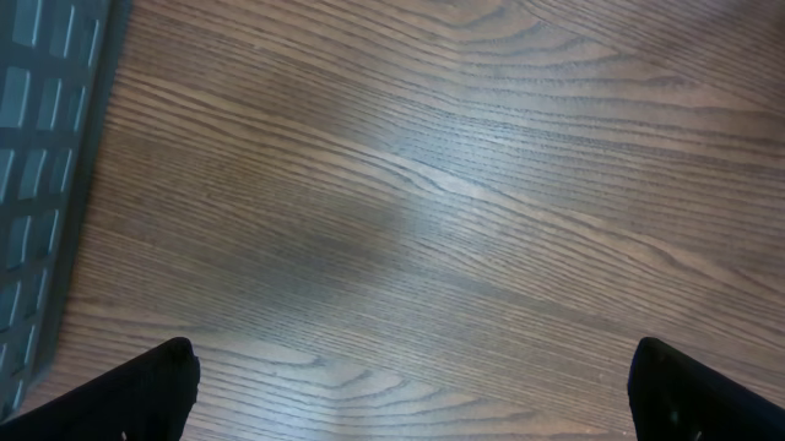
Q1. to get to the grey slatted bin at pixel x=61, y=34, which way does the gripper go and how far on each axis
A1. The move is 15.9 centimetres to the left, 7.0 centimetres up and 13.8 centimetres forward.

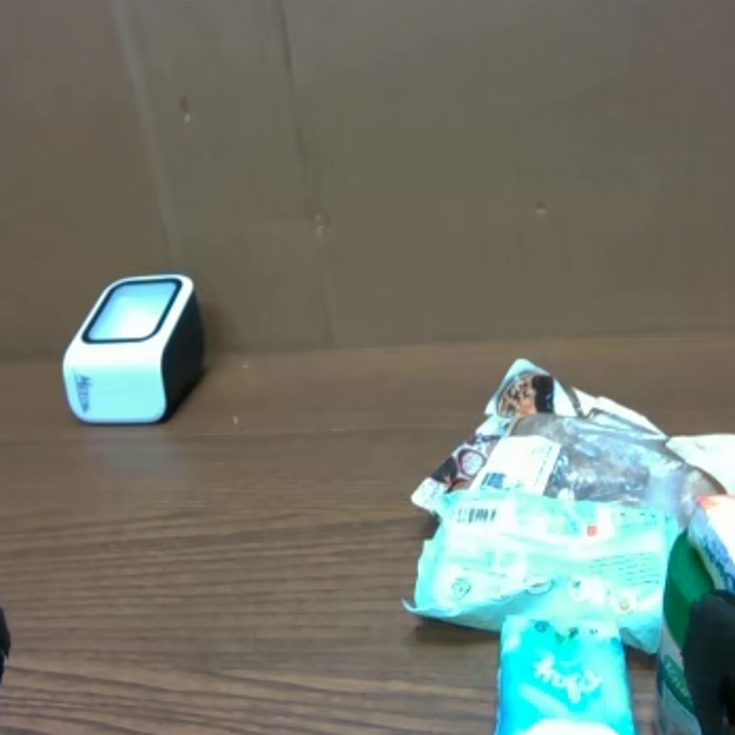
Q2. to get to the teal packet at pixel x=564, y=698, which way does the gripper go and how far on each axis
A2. The move is 7.7 centimetres to the right, 14.7 centimetres down and 11.1 centimetres forward.

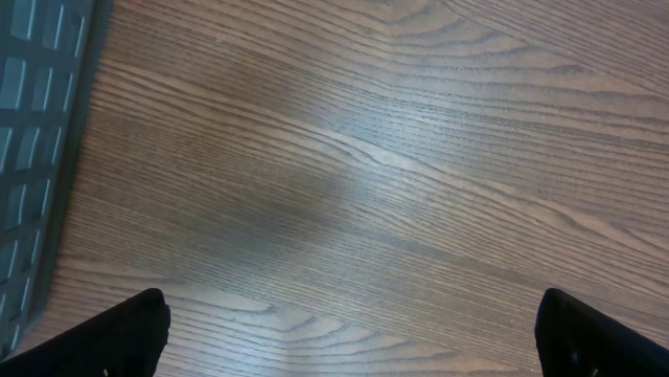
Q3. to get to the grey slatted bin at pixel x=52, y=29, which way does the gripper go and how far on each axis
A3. The move is 15.9 centimetres to the left, 7.0 centimetres up and 13.8 centimetres forward.

